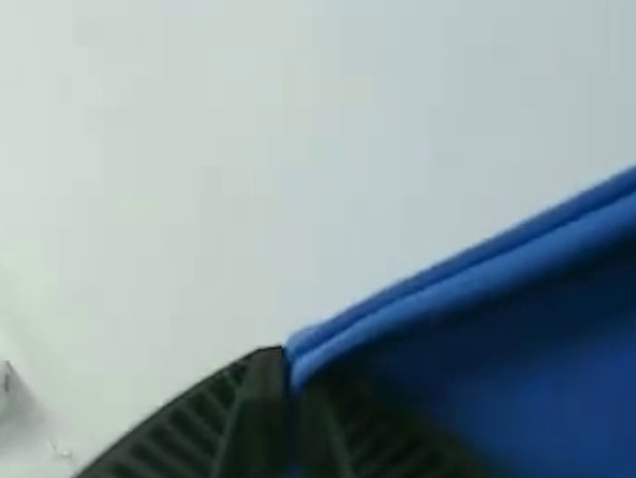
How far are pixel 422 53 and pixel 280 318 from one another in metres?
0.215

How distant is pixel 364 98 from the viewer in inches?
22.58

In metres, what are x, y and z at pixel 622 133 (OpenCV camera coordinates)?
(0.209, -0.072, 0.573)

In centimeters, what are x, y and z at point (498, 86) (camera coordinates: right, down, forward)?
(12.3, -10.3, 56.8)

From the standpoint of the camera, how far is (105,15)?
563mm

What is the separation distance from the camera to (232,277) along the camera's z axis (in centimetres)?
61.3

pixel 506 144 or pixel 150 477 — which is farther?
pixel 506 144

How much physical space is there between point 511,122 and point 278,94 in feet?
0.529

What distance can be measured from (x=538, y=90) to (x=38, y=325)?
397mm

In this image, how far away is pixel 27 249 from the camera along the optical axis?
24.07 inches

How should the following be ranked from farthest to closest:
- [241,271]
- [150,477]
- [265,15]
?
[241,271], [265,15], [150,477]

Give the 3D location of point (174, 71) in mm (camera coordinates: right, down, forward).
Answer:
(-97, -113, 573)

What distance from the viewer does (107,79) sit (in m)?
0.575

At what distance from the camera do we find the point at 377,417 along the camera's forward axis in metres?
0.116

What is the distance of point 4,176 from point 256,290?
0.193 metres

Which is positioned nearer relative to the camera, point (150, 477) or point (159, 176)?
point (150, 477)

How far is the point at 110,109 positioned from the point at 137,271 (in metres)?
0.118

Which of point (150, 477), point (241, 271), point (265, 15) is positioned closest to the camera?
point (150, 477)

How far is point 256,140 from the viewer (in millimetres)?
585

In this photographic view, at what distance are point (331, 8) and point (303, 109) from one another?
70 millimetres

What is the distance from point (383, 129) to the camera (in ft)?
1.900

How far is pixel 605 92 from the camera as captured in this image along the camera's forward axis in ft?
1.856

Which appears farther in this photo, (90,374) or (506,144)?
(90,374)
